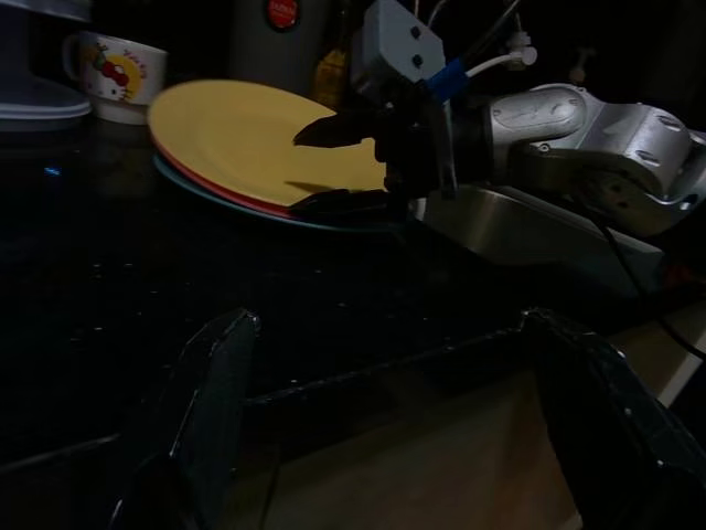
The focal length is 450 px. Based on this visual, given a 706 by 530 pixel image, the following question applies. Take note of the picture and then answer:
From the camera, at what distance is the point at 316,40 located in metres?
0.600

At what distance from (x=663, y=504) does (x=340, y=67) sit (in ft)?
2.340

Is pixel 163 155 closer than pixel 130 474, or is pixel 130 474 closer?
pixel 130 474

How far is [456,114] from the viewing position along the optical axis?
287mm

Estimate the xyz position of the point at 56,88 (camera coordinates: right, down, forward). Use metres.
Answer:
(-0.321, -0.178, 0.471)

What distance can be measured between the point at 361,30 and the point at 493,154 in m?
0.109

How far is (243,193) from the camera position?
0.302m

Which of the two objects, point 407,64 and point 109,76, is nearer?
point 407,64

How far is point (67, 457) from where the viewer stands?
5.09 inches

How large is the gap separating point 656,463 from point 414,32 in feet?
0.792

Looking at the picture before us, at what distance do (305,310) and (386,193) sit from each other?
0.122m

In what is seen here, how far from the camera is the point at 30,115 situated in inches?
15.01

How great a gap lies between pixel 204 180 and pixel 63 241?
96 mm

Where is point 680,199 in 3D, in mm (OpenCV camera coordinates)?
(185, -34, 260)

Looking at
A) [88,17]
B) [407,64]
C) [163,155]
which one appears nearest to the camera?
[407,64]

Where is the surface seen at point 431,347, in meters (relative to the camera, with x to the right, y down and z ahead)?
(0.037, 0.046, 0.234)

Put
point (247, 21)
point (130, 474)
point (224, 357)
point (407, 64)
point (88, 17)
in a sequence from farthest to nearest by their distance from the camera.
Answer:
point (247, 21)
point (88, 17)
point (407, 64)
point (224, 357)
point (130, 474)

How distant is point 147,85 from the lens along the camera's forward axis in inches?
19.25

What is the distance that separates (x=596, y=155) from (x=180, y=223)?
25.9 cm

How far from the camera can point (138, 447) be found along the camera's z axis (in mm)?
65

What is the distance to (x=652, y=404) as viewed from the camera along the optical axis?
0.232ft

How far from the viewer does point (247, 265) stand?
0.262 meters
